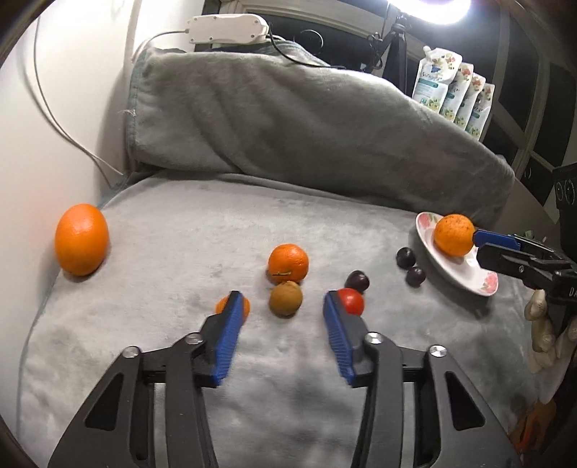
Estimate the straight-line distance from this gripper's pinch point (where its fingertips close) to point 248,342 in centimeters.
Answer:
5.4

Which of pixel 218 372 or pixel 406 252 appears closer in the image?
pixel 218 372

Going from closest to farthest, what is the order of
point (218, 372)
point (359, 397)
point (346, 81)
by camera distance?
point (218, 372) → point (359, 397) → point (346, 81)

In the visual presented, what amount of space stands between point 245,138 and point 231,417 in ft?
1.025

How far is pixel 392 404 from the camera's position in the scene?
4.5cm

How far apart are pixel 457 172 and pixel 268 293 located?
1.375ft

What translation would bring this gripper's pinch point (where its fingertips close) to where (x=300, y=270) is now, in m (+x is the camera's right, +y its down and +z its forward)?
(0.015, -0.008, 0.061)

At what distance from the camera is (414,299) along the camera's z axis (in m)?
0.212

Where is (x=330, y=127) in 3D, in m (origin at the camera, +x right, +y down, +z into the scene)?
(0.062, -0.152, 0.269)

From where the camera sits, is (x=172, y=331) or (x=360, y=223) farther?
(x=360, y=223)

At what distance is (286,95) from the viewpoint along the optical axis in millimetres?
242

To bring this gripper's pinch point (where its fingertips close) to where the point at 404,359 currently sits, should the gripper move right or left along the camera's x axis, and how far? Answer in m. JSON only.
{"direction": "right", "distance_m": 0.046}

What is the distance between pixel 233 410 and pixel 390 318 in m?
0.161

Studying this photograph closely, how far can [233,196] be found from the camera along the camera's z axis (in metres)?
0.289

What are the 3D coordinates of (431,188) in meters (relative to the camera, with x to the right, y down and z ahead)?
(0.279, -0.096, 0.347)

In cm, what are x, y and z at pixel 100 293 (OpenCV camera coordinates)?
(-16.5, 4.8, 14.4)

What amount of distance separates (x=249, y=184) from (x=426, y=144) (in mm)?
296

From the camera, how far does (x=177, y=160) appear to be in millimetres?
273

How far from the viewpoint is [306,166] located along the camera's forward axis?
317 mm

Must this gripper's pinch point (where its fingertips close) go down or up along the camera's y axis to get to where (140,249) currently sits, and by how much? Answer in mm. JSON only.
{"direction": "up", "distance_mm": 25}

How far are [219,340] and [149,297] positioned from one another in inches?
4.78

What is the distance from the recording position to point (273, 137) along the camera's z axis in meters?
0.283

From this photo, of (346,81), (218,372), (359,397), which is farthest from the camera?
(346,81)

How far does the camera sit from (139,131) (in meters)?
0.216

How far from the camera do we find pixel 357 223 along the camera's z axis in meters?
0.298

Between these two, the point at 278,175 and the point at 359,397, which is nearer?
the point at 359,397

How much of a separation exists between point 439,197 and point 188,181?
18.06 inches
